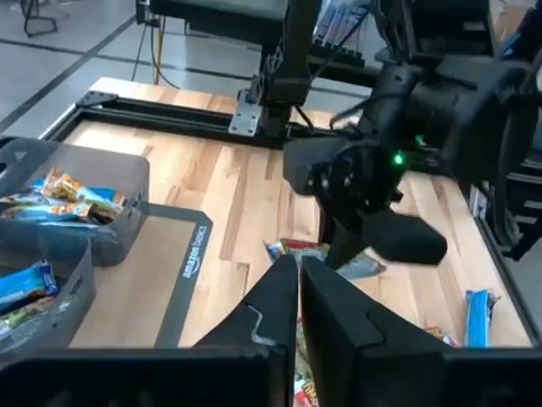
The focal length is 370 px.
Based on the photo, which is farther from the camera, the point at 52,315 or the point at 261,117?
the point at 261,117

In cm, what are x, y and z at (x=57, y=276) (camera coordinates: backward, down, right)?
(-42.9, 8.7, -25.6)

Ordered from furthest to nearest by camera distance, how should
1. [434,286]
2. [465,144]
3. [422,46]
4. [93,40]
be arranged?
1. [93,40]
2. [434,286]
3. [422,46]
4. [465,144]

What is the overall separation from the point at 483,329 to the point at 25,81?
115.25 inches

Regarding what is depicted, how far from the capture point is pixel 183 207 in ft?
1.80

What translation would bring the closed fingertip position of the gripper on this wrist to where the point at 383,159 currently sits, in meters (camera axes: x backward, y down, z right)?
(-0.194, -0.056, 0.084)

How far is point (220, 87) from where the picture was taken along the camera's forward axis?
2697mm

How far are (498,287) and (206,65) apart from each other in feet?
9.40

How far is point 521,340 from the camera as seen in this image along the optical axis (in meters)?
0.46

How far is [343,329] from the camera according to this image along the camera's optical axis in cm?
6.4

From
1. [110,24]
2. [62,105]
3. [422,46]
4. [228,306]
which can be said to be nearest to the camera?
[422,46]

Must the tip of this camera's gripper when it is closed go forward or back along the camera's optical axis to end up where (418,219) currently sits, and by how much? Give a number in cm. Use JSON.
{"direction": "forward", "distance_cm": 18.6}

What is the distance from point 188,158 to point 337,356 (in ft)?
1.97

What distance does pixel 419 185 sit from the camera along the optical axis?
671 millimetres

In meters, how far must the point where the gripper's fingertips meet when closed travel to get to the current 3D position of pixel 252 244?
0.41

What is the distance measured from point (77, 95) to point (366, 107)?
2542 mm

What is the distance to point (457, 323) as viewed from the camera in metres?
0.46

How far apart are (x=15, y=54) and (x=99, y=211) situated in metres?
3.01

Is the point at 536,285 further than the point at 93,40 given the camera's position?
No

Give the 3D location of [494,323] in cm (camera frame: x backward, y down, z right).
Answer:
(-46.9, 15.4, 28.6)

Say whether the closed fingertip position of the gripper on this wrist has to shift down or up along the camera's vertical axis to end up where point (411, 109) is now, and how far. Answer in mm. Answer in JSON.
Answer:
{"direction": "up", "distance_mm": 91}

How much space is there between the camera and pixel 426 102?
10.31 inches

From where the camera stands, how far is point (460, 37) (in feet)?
0.90

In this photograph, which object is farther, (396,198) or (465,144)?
(396,198)

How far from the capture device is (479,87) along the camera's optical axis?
229 millimetres

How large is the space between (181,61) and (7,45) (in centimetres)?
133.1

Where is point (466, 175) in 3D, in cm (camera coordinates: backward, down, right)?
(-24.4, -1.8, 13.0)
